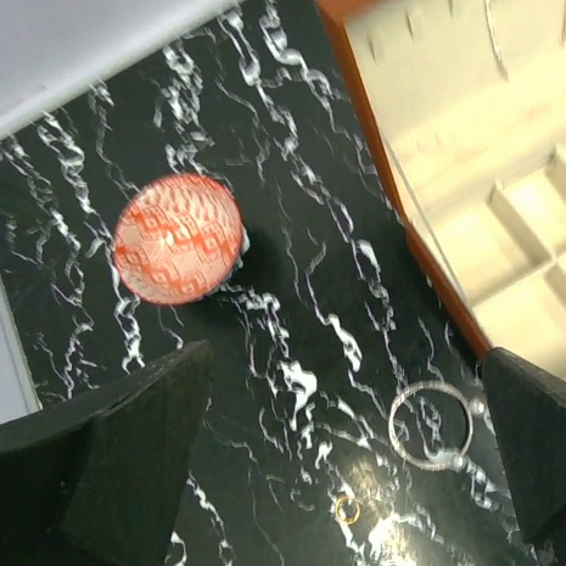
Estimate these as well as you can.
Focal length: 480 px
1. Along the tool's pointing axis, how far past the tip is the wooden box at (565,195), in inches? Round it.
10 in
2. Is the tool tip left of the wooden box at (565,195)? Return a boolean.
true
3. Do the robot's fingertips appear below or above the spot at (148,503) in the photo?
above
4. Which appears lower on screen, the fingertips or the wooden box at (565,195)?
the fingertips
